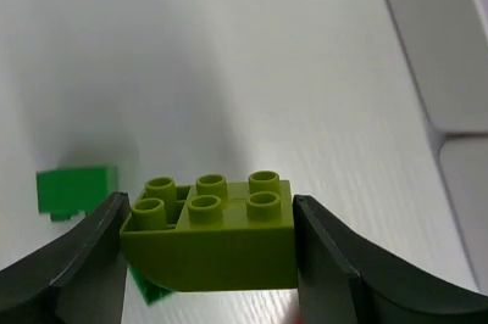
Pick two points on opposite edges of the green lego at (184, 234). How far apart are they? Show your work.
True size ≈ 4.5 cm
Edge pixels: (121, 239), (293, 228)
Size in pixels = √((293 - 121)² + (239 - 228)²) = 172 px
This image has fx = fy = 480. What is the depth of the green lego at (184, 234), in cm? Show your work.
Distance = focal length × true size / size in pixels = 480 × 4.5 / 172 = 12.6 cm
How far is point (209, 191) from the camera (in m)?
0.145
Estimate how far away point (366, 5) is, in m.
0.256
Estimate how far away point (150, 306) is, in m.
0.244
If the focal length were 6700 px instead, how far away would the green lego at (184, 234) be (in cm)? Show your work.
Distance = focal length × true size / size in pixels = 6700 × 4.5 / 172 = 175.3 cm
